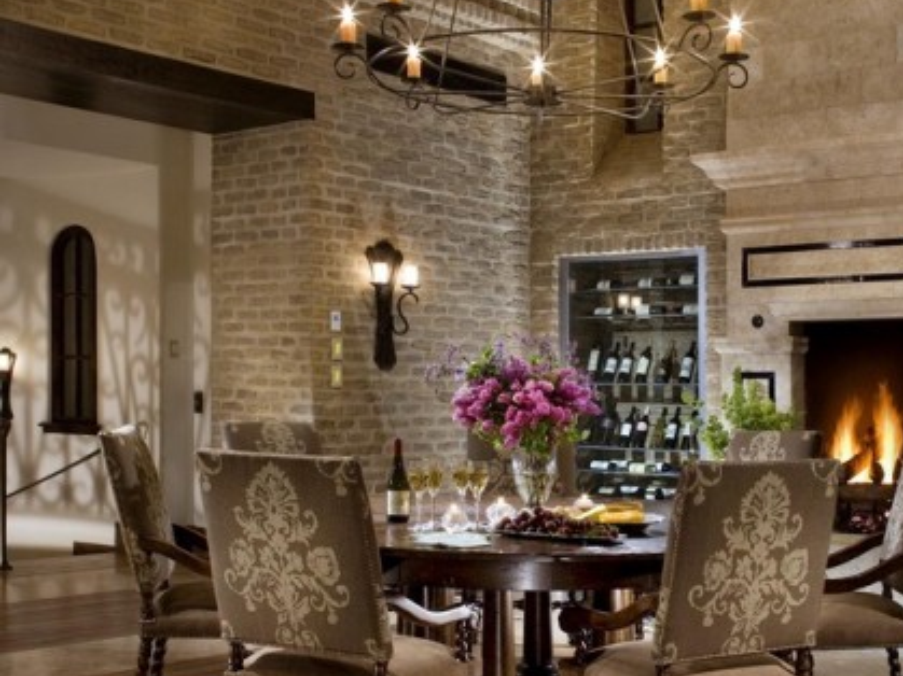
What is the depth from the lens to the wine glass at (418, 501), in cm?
503.5
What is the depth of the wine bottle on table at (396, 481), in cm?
515.6
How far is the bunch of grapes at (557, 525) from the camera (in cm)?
468.8
